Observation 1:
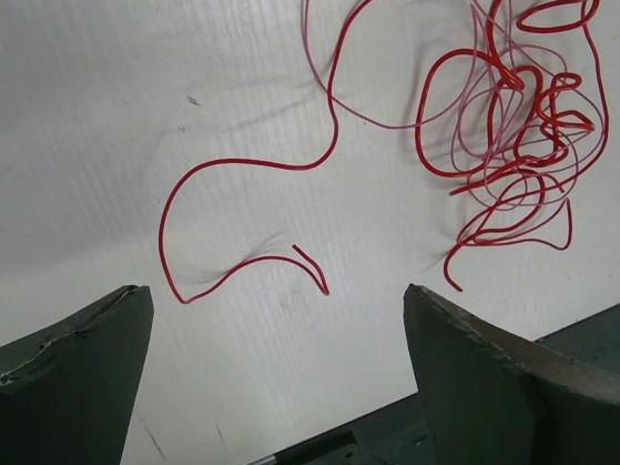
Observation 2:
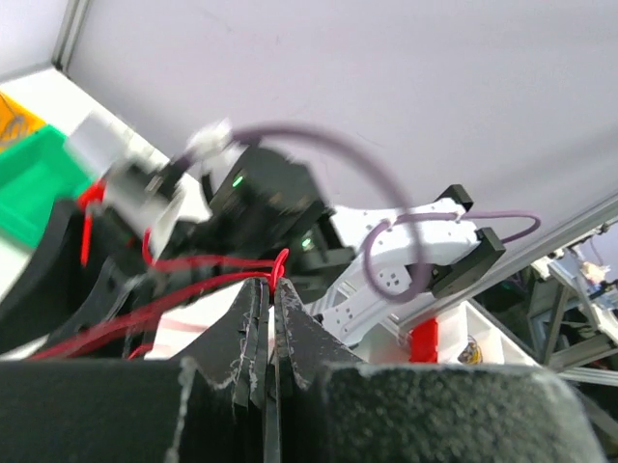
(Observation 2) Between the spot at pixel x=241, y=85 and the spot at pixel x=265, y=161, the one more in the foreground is the spot at pixel x=265, y=161.
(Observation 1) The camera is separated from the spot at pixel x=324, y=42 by 0.221 metres.
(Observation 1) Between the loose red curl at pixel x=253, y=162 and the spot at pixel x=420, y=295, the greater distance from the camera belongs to the loose red curl at pixel x=253, y=162.
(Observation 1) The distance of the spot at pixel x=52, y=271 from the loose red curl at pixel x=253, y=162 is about 0.111 metres.
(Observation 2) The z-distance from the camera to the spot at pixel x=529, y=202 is 0.804 metres.
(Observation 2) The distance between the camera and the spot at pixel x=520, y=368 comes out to 0.034 metres.
